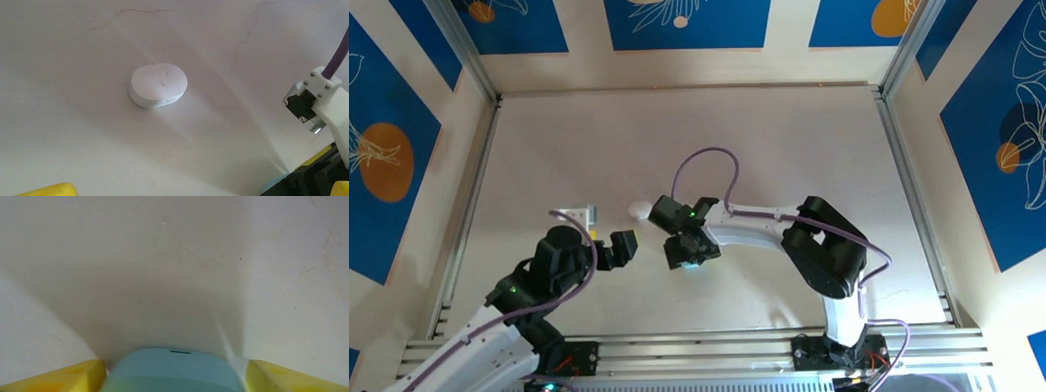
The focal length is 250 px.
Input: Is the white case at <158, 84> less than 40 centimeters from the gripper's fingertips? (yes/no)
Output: Yes.
